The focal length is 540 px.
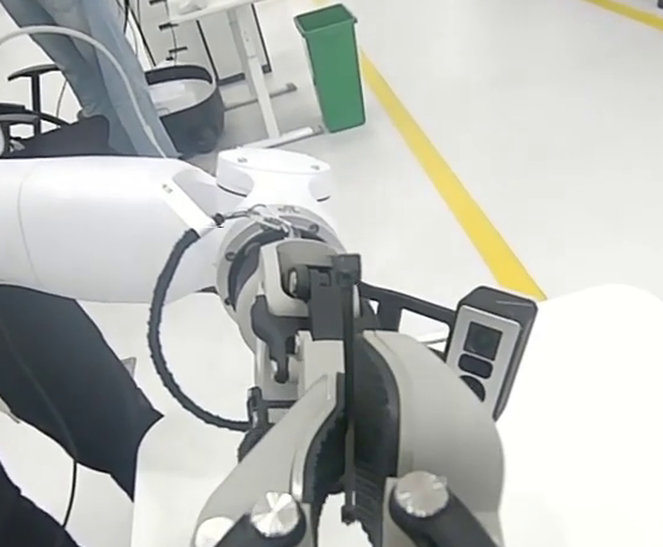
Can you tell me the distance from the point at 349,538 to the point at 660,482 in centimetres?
27.0

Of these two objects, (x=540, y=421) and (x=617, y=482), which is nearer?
(x=617, y=482)

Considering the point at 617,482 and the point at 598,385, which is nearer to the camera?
the point at 617,482

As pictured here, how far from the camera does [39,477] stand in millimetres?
1453

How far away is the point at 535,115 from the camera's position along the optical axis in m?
2.57

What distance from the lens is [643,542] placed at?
376 mm

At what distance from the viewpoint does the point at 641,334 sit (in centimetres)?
55.1

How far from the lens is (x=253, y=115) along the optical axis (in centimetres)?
324.5

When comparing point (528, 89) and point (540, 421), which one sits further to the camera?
point (528, 89)

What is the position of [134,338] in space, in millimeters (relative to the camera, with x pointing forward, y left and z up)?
(1875, 693, -249)

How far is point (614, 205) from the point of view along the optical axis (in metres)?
1.91

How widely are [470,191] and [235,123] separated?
5.133 feet

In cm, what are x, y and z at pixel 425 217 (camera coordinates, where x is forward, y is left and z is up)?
(209.2, -36.5, 18.8)

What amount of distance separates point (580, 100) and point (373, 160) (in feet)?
3.31

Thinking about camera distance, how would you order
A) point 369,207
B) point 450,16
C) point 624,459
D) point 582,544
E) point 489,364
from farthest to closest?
1. point 450,16
2. point 369,207
3. point 624,459
4. point 582,544
5. point 489,364

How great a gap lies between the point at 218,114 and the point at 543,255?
193.2 cm

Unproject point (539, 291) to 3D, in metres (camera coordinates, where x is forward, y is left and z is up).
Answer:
(1.650, -0.653, -0.071)

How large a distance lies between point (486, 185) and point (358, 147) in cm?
71.9

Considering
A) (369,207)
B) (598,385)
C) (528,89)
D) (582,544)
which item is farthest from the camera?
(528,89)

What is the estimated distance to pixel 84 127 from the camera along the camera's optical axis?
7.807ft

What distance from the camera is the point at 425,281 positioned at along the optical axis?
70.53 inches

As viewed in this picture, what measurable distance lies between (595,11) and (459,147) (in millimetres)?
1679

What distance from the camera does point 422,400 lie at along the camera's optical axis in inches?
4.07
